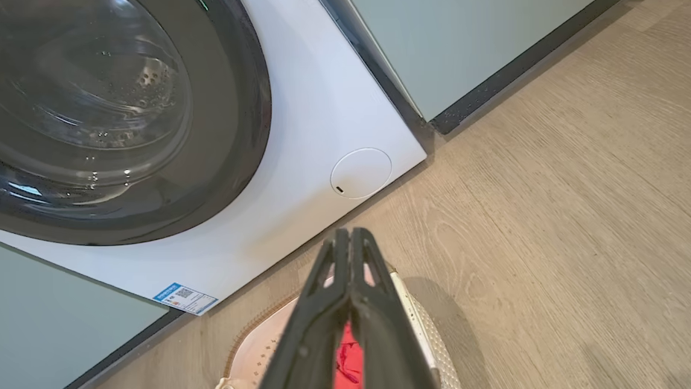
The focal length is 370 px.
- Could you estimate how far point <523, 372> is from the camera?
- 44.7 centimeters.
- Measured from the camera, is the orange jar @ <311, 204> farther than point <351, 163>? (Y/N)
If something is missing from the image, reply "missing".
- missing
- Point to the basket, then give the depth in centimetres. If something is missing from the image, reply "missing".
- <258, 351>, 54.6 centimeters
- Is it point <181, 279> or point <475, 264> that's farther from the camera?
- Point <181, 279>.
